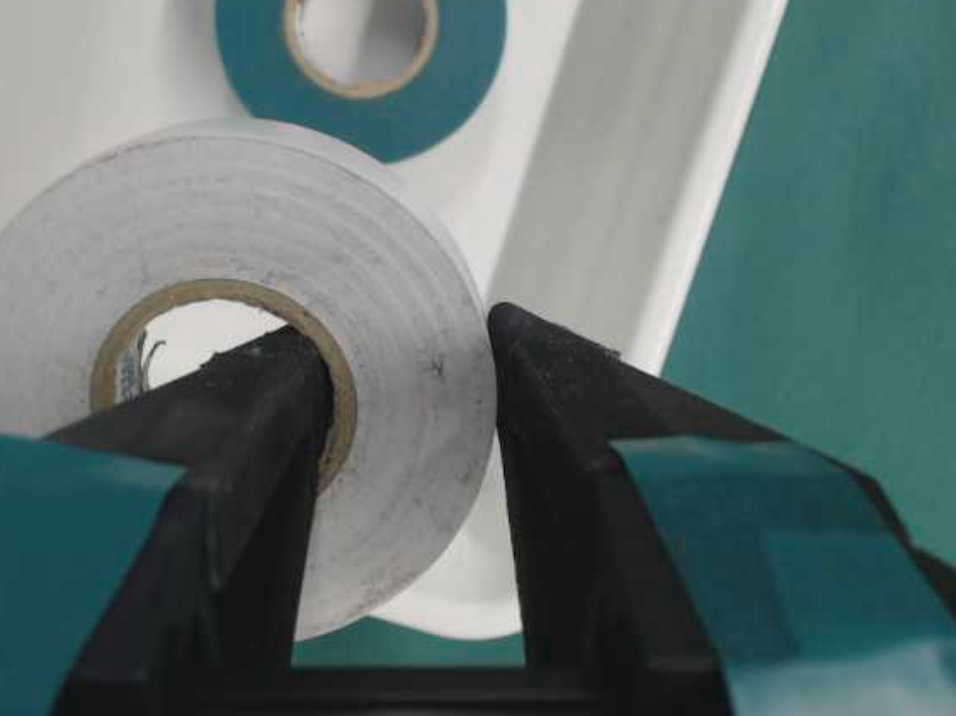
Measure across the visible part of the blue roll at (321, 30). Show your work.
True size: about 7.0 cm
Endpoints: (216, 30), (504, 30)
Apparent size = 504 - 216 = 288 px
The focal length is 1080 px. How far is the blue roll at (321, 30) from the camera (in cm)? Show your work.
Distance = focal length * true size / apparent size = 1080 * 7.0 / 288 = 26.2 cm
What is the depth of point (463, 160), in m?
0.290
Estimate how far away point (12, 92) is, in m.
0.287
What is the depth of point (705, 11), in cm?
26.1
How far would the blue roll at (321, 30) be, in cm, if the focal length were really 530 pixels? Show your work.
Distance = focal length * true size / apparent size = 530 * 7.0 / 288 = 12.9 cm
